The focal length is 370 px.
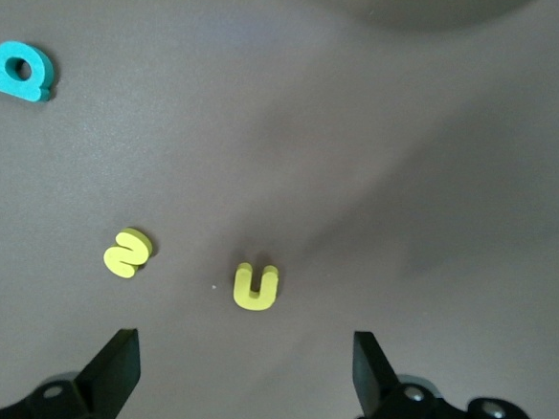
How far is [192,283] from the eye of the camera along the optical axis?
207mm

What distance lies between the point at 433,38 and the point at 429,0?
17mm

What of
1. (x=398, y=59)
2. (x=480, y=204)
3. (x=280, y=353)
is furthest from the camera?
(x=280, y=353)

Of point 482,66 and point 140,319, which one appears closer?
point 482,66

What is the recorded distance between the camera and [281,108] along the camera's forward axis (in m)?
0.183

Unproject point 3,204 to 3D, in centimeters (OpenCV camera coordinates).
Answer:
(-14.6, -0.3, 19.2)

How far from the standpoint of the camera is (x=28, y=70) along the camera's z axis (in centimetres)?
17.5

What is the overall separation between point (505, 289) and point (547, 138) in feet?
0.281

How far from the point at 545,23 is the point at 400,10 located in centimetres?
6.9

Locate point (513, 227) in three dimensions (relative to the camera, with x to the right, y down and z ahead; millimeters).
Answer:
(127, 10, 202)

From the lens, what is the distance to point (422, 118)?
0.186 metres

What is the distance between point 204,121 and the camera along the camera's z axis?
184 millimetres

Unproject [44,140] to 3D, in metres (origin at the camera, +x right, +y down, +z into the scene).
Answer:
(-0.119, -0.035, 0.184)

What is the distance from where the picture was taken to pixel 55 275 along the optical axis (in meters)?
0.204

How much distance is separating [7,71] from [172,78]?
0.076 m

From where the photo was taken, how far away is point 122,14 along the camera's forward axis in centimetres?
17.0

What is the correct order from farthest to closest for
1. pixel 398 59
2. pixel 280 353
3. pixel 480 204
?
pixel 280 353
pixel 480 204
pixel 398 59

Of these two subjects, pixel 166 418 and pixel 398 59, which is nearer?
pixel 398 59

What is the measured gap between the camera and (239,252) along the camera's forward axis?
0.665 ft

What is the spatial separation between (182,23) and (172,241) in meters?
0.109

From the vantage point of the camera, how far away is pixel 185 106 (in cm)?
18.2

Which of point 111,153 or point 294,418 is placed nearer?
point 111,153

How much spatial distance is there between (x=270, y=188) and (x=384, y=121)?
0.220 ft
